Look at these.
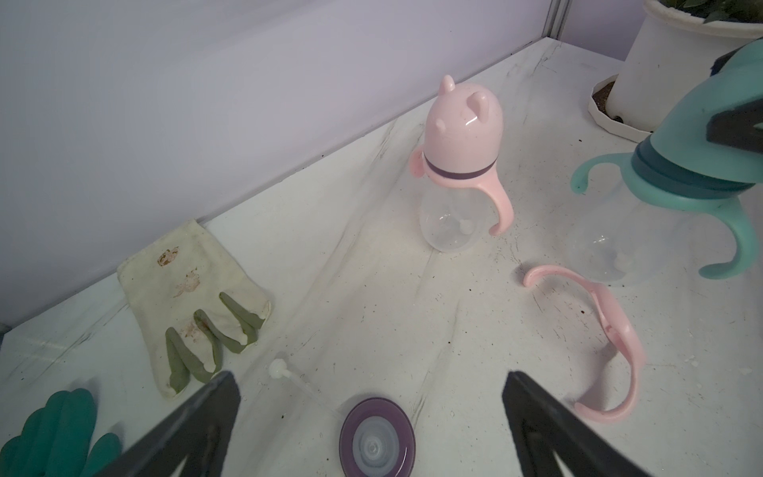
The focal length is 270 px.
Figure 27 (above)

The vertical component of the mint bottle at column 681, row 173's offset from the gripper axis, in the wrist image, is four centimetres up.
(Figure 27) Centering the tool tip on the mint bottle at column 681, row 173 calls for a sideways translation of twenty-one centimetres to the right.
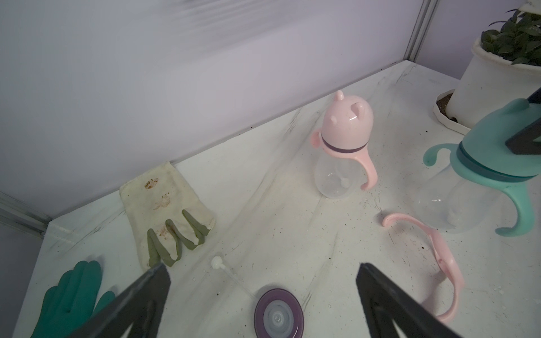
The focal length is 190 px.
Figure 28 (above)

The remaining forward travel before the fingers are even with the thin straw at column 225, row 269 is fifteen centimetres.
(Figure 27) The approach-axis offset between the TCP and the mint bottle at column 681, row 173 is twelve centimetres.
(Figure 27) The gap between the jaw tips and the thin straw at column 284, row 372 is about twenty-three centimetres.
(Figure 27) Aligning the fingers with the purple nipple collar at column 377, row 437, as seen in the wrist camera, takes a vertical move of sixteen centimetres down.
